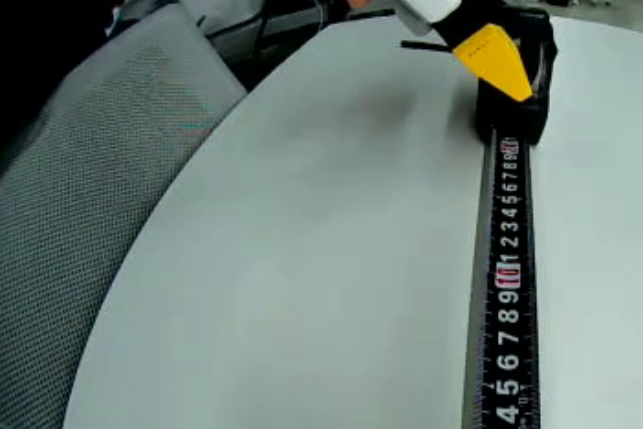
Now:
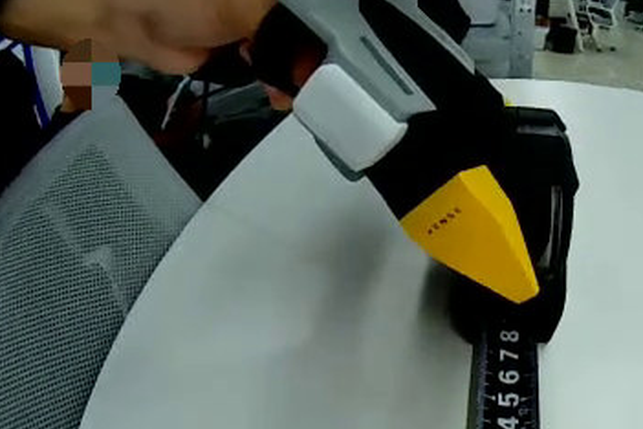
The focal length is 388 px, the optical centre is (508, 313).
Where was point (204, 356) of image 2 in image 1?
[278, 166]
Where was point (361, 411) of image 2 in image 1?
[415, 177]
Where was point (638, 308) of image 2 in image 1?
[607, 137]
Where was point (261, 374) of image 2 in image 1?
[332, 167]
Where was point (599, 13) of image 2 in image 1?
out of view
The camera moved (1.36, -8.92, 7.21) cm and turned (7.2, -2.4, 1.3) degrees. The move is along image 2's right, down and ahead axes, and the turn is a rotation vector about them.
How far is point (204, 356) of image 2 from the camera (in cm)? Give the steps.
In image 1: (278, 166)
Lens distortion: too large to triangulate
Estimated depth: about 15.6 cm
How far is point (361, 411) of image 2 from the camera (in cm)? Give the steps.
In image 1: (415, 177)
Lens distortion: too large to triangulate
Estimated depth: about 14.5 cm
